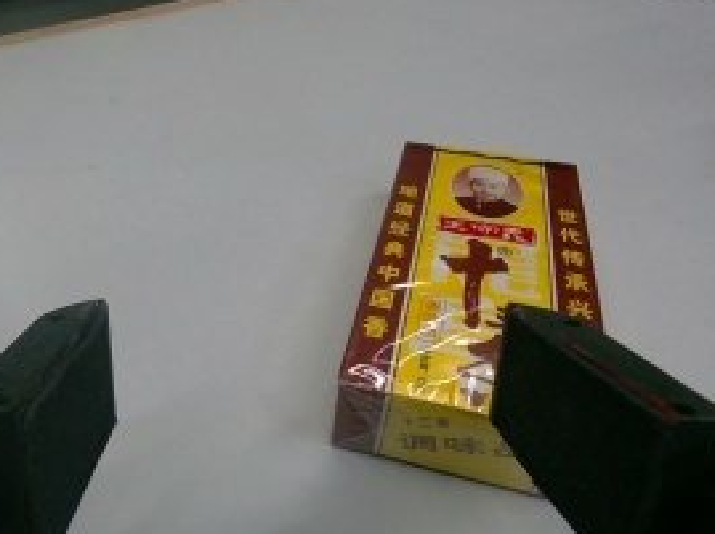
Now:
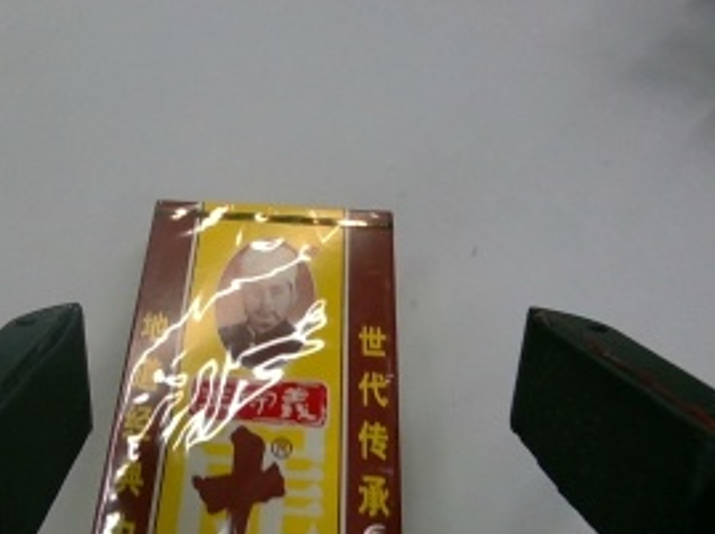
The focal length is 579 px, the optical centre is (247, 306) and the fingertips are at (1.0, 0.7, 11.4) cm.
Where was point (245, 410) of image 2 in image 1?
[476, 232]
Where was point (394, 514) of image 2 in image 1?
[592, 291]
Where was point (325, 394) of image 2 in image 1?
[535, 233]
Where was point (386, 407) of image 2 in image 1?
[581, 245]
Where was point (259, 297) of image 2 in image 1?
[482, 187]
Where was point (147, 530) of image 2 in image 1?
[408, 273]
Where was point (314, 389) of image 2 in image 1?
[526, 230]
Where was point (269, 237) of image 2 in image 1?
[487, 164]
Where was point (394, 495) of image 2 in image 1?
[591, 283]
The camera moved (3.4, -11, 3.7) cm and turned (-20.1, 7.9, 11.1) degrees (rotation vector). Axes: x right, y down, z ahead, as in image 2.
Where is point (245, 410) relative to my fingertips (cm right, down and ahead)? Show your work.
In image 1: (476, 232)
Lens distortion: small
Without the rotation = (476, 232) rotated by (20.1, -7.9, -11.1) degrees = (370, -25)
Disparity in y = -25 - 410 = -435 px
Pixels from centre = -25 - 306 = -331 px
Depth = (focal length * move down - pixels from centre * move ahead) / disparity = (579 * (-11) - (-331) * 3.7) / (-435) = (-6369 - (-1224.7)) / (-435) = -5144.3 / (-435) = 11.8 cm
Right of the camera = (x - centre x) * depth / focal length = (245 - 247) * 11.8 / 579 = 0.0 cm
Down from the camera = (y - centre y) * depth / focal length = (410 - 306) * 11.8 / 579 = 2.1 cm
From the fingertips = (right, down, depth) - fingertips = (0.0, 2.1, 11.8) - (1.0, 0.7, 11.4) = (-1.0, 1.4, 0.4) cm
Would closing now pinch that exact spot? maybe
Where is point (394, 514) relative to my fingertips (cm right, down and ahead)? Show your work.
In image 1: (592, 291)
Lens distortion: small
Without the rotation = (592, 291) rotated by (20.1, -7.9, -11.1) degrees = (488, 24)
Disparity in y = 24 - 514 = -490 px
Pixels from centre = 24 - 306 = -282 px
Depth = (focal length * move down - pixels from centre * move ahead) / disparity = (579 * (-11) - (-282) * 3.7) / (-490) = (-6369 - (-1043.4)) / (-490) = -5325.6 / (-490) = 10.9 cm
Right of the camera = (x - centre x) * depth / focal length = (394 - 247) * 10.9 / 579 = 2.8 cm
Down from the camera = (y - centre y) * depth / focal length = (514 - 306) * 10.9 / 579 = 3.9 cm
From the fingertips = (right, down, depth) - fingertips = (2.8, 3.9, 10.9) - (1.0, 0.7, 11.4) = (1.8, 3.2, -0.5) cm
Would closing now pinch that exact spot? no
